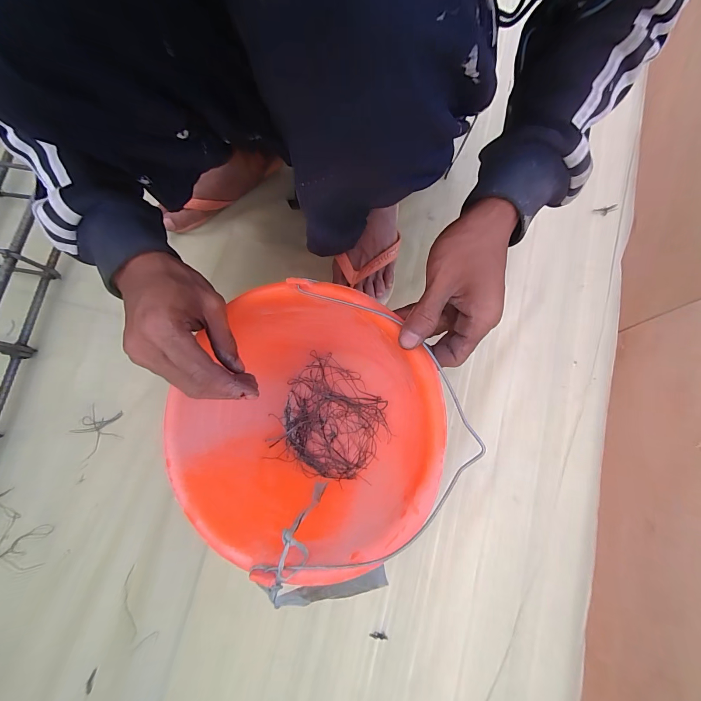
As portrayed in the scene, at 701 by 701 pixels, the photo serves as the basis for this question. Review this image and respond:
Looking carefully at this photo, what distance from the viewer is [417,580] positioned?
41.1 cm

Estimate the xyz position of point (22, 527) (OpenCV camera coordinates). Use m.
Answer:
(-0.435, 0.235, 0.438)

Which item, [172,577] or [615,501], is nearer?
[172,577]

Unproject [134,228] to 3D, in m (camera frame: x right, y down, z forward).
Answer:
(-0.161, -0.091, 0.246)

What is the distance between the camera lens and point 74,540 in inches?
16.97

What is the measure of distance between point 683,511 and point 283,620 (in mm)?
506

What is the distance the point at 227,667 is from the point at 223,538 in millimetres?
265

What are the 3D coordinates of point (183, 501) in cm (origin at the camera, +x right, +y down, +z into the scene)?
(-14.3, 13.0, 28.3)

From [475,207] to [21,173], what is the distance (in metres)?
0.736

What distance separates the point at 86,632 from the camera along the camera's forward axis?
1.311 ft

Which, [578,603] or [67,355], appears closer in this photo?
[578,603]

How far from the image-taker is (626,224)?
491mm

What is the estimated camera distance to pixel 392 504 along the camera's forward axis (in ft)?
0.875

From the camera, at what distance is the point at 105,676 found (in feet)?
1.286

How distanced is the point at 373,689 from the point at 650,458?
0.476 meters

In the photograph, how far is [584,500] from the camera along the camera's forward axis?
16.51 inches

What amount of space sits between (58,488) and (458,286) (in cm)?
56.9

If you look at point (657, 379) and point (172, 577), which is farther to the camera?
point (657, 379)

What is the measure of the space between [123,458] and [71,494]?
0.078m

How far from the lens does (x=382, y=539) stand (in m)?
0.239

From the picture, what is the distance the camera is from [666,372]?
1.582ft
